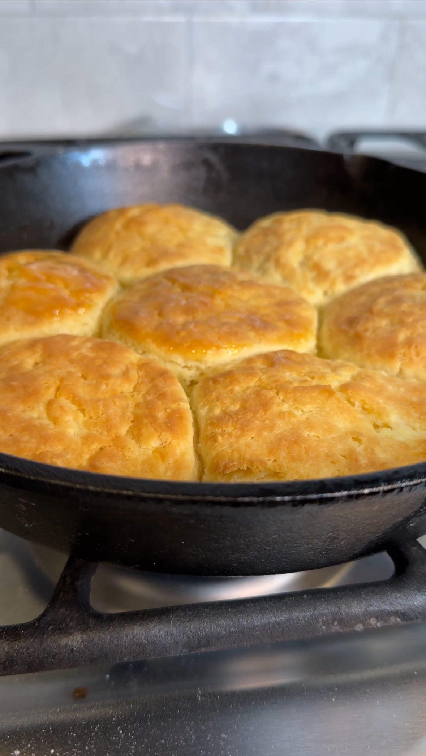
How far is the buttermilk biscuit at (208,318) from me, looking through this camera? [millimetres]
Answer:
356 mm.
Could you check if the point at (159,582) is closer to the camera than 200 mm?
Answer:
Nope.
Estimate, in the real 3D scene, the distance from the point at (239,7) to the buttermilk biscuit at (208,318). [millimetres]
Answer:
242 mm.
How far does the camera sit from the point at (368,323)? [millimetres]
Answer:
359 mm.
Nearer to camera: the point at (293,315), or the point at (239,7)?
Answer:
The point at (293,315).
